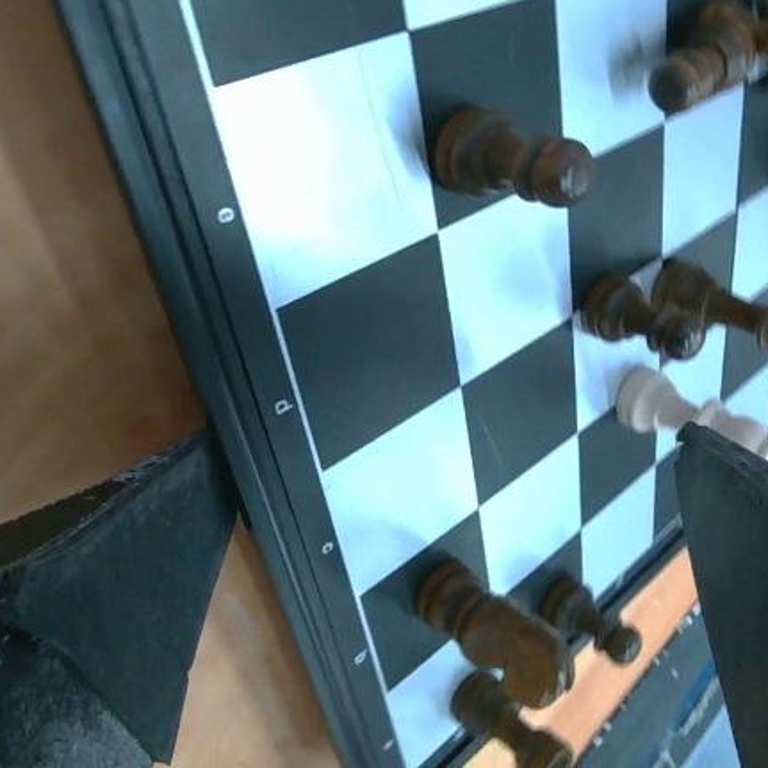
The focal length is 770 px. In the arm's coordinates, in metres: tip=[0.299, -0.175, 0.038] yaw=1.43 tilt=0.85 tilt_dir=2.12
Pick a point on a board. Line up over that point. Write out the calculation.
Board: pixel (408, 380)
Where the gripper would land: (408, 410)
Error right in the image ≈ 0.000 m
Error up in the image ≈ 0.007 m
Image right, in the arm's axes = (cos(yaw), sin(yaw)) = (cos(1.43), sin(1.43)) = (0.140, 0.990)
Image up, in the arm's axes = (-sin(yaw), cos(yaw)) = (-0.990, 0.140)
Move = error right × image right + error up × image up = 0.000 × (0.140, 0.990) + 0.007 × (-0.990, 0.140) = (-0.007, 0.001) m
New position = tip + move = (0.299, -0.175) + (-0.007, 0.001) = (0.292, -0.174) m
Length of the move = √((-0.007)² + 0.001²) = 0.007 m
Lined up to begin with (within 0.02 m)? 0.007 < 0.02, so yes
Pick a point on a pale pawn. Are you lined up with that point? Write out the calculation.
Pale pawn: pixel (656, 410)
Where the gripper would land: (408, 410)
Error right in the image ≈ 0.077 m
Error up in the image ≈ -0.021 m
Image right, in the arm's axes = (cos(yaw), sin(yaw)) = (cos(1.43), sin(1.43)) = (0.140, 0.990)
Image up, in the arm's axes = (-sin(yaw), cos(yaw)) = (-0.990, 0.140)
Move = error right × image right + error up × image up = 0.077 × (0.140, 0.990) + (-0.021) × (-0.990, 0.140) = (0.032, 0.073) m
New position = tip + move = (0.299, -0.175) + (0.032, 0.073) = (0.331, -0.102) m
Length of the move = √(0.032² + 0.073²) = 0.080 m
Lined up (within 0.02 m)? 0.080 ≥ 0.02, so no
